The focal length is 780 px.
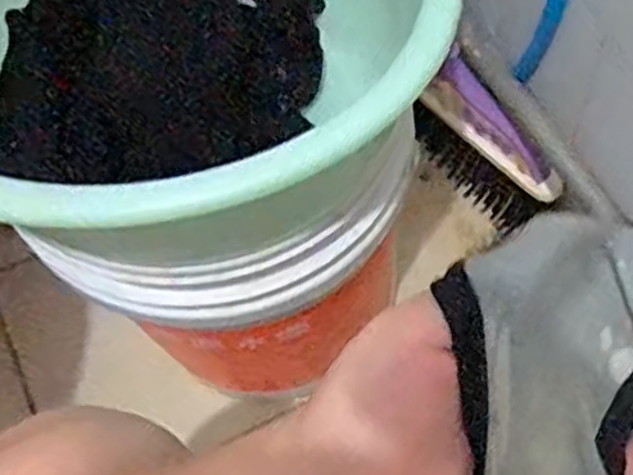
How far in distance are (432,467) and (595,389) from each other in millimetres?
60

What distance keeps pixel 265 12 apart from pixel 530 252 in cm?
44.6

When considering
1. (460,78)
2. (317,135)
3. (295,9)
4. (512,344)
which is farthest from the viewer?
(460,78)

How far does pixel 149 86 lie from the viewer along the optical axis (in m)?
0.61

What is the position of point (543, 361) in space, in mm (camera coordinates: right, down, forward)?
(71, 39, 234)

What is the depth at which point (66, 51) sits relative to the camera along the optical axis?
56.8 cm

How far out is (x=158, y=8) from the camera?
0.59 metres

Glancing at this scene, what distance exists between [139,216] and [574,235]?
23.9cm

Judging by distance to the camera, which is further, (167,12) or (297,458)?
(167,12)

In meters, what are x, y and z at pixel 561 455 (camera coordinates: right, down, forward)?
(0.080, 0.071, 0.241)

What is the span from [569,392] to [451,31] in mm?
272

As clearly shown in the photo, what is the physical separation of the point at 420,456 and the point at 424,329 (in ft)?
0.13

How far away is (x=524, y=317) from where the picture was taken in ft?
0.75

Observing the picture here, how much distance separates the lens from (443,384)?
0.23m

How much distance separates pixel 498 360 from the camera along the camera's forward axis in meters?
0.23

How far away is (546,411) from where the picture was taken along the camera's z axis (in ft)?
0.78

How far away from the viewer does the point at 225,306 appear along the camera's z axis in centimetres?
56.8

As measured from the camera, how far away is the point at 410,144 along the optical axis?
59.6 cm

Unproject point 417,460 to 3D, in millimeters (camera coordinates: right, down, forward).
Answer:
(31, 67, 230)

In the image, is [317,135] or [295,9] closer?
[317,135]

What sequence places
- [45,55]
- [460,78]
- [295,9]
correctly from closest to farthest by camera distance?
[45,55]
[295,9]
[460,78]

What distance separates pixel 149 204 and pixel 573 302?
23.3cm

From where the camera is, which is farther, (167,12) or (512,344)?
(167,12)
